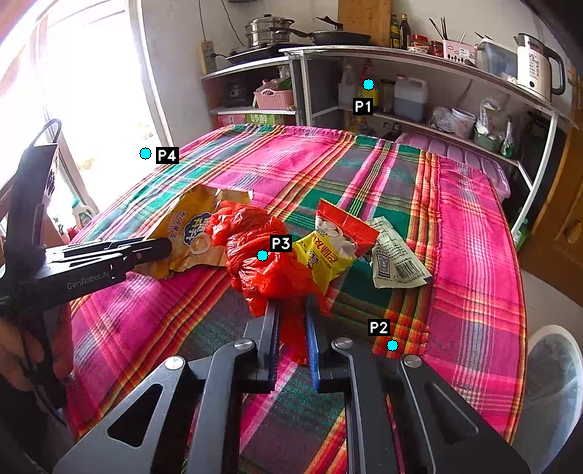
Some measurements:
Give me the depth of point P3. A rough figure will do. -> 119 millimetres
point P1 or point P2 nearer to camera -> point P2
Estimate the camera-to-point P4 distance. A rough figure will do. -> 1316 millimetres
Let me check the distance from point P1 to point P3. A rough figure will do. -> 1141 millimetres
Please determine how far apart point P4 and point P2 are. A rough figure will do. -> 1812 millimetres
